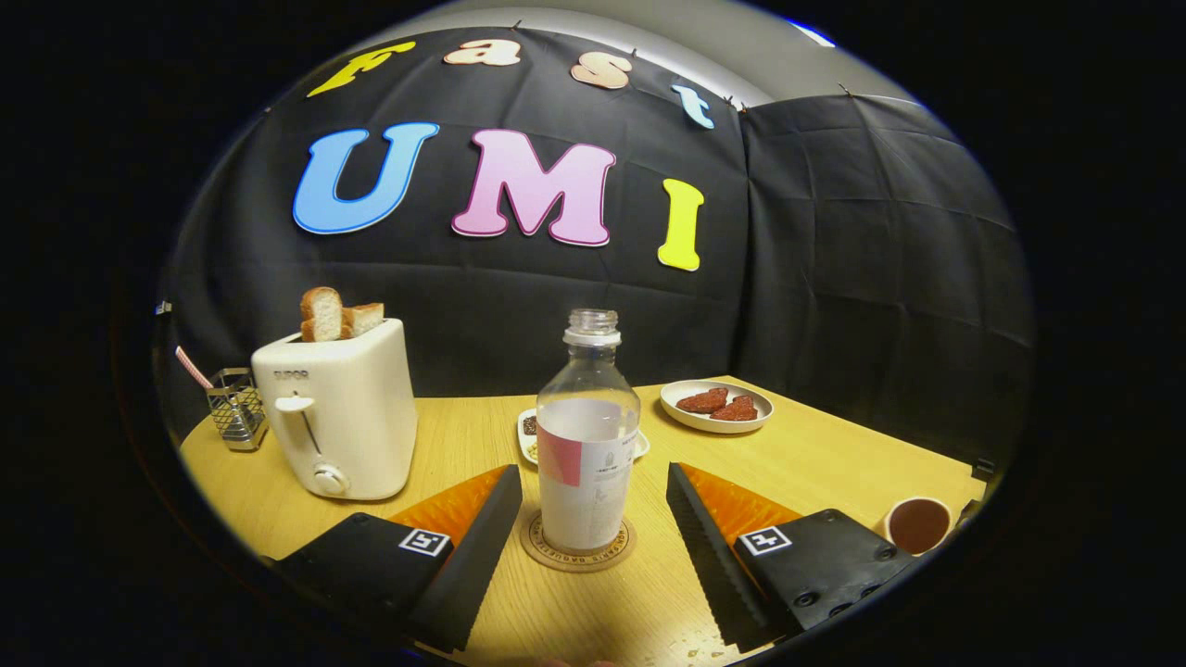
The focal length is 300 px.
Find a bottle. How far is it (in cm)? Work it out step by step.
Location: (586, 435)
Edge pixels: (537, 433), (638, 433)
Span in pixels = 638 - 537 = 101 px
Physical span ≈ 5.3 cm
Distance from the camera = focal length × physical span / span in pixels = 300 × 5.3 / 101 = 15.7 cm
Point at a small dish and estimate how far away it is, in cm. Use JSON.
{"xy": [528, 440], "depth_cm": 34.5}
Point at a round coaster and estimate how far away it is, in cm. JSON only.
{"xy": [578, 562], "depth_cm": 15.5}
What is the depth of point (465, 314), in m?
0.514
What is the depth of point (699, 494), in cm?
10.7
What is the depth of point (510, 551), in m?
0.163
